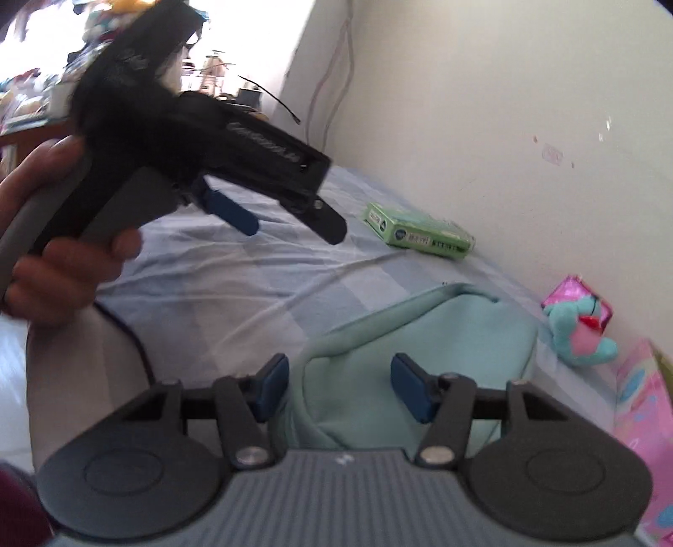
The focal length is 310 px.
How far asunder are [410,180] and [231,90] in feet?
1.570

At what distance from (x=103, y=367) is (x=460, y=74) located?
2.062 ft

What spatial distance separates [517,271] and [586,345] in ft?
0.780

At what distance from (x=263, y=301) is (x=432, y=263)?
0.705 ft

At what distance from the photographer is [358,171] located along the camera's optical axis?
634mm

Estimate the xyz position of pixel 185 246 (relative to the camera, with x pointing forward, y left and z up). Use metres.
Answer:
(0.205, 0.115, 0.032)

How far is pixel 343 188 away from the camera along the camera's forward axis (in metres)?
0.470

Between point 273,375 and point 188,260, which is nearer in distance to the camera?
point 273,375

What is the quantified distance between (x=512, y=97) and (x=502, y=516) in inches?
22.00

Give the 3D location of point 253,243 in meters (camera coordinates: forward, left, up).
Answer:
(0.240, 0.073, 0.037)

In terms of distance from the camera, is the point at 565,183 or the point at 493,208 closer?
the point at 565,183

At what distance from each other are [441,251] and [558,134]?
28.4cm

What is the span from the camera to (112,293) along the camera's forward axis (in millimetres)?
144

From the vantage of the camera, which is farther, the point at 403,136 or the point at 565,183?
the point at 403,136

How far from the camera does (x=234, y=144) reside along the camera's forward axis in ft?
0.341

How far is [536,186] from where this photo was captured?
0.403 m

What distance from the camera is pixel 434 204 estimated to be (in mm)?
543

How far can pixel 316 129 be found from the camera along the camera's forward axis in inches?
28.16

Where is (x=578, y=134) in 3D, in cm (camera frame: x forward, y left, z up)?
(33.0, -35.2, 23.5)

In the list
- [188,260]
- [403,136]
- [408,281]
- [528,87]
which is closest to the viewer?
[188,260]

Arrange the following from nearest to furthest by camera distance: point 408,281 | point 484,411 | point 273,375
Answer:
point 484,411 < point 273,375 < point 408,281

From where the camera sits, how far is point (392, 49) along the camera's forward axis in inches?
20.66

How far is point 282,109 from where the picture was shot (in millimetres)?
661
